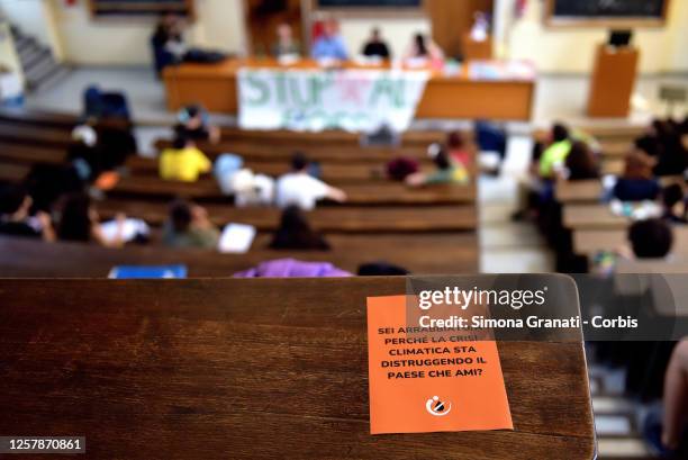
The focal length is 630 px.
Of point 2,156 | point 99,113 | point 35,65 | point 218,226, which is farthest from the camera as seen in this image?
point 35,65

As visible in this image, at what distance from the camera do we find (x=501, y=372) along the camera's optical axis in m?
0.87

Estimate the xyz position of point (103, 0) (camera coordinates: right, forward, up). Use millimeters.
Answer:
(-3623, 9484, 3462)

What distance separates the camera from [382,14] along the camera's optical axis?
30.2ft

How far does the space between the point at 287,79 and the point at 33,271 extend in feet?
16.6

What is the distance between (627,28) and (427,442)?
9033 mm

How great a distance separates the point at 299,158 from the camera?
4734mm

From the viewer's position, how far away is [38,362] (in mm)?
919

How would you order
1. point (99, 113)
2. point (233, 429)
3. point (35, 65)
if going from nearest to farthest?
point (233, 429) → point (99, 113) → point (35, 65)

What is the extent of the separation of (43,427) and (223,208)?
3.90 m

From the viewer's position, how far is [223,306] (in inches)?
38.2

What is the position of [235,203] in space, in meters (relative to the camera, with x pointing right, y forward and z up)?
(-0.87, 5.03, 0.22)

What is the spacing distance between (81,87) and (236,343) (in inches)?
380

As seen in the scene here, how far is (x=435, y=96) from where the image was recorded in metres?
7.60

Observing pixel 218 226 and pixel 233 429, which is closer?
pixel 233 429

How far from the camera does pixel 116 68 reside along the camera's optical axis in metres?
9.98

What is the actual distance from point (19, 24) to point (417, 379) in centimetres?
1057

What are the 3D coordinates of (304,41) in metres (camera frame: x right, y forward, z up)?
(-0.60, 9.44, 2.84)

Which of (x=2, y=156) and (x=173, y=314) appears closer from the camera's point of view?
(x=173, y=314)

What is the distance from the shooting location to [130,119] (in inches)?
313

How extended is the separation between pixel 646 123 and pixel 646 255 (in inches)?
186

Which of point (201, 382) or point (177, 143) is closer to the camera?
point (201, 382)

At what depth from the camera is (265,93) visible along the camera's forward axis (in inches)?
302
